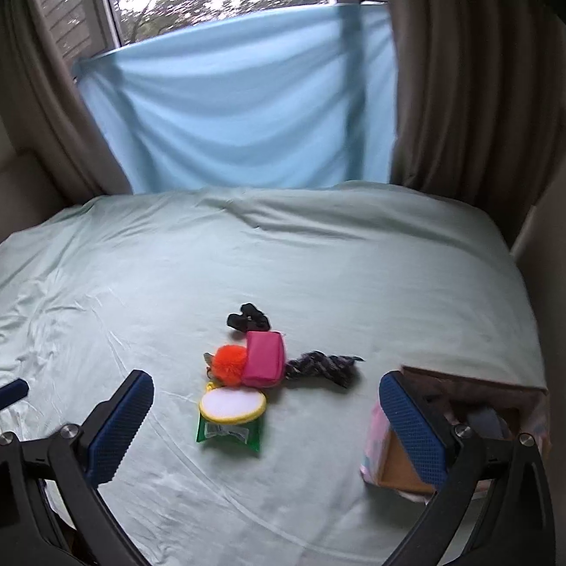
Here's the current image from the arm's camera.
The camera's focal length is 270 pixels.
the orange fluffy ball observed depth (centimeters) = 44
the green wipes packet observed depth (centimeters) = 39
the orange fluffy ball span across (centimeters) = 5
